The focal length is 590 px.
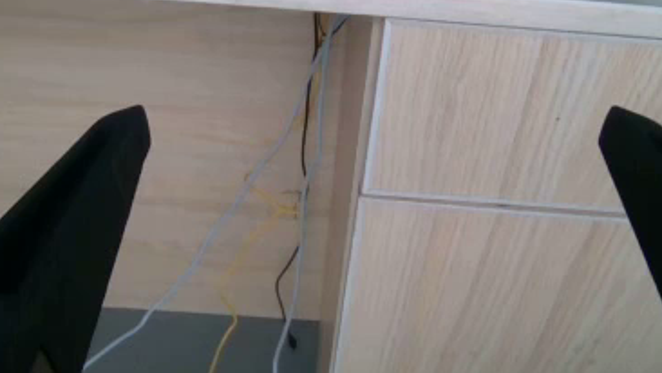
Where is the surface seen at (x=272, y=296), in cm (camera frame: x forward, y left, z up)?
(112.9, 11.5, -20.7)

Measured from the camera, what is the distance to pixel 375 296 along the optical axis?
45.5 centimetres

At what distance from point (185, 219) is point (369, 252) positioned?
0.670 meters

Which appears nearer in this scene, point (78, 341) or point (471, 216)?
point (78, 341)

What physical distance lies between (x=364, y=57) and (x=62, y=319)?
0.292m

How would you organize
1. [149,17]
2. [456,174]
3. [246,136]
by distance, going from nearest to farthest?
[456,174] → [149,17] → [246,136]

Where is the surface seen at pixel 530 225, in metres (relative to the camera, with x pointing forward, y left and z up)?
(0.409, -0.136, -0.027)

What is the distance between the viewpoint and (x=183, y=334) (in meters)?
1.137

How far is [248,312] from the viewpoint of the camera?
3.832ft

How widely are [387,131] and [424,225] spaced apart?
3.50 inches

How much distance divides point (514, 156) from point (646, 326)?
23.1 centimetres

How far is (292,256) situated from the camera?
41.42 inches

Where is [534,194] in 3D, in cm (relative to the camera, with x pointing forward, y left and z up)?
(38.8, -13.2, -0.6)

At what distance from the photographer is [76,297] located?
94 mm

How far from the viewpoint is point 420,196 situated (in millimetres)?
391

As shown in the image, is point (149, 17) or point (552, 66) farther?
point (149, 17)

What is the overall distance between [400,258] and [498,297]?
0.304 feet

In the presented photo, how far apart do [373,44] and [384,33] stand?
0.013 metres

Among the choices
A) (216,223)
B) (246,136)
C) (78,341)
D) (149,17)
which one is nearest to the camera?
(78,341)

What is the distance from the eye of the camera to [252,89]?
84.2 cm

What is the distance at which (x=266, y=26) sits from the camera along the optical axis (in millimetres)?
774

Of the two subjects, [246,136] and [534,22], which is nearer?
[534,22]

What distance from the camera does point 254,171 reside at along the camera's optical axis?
3.088 feet
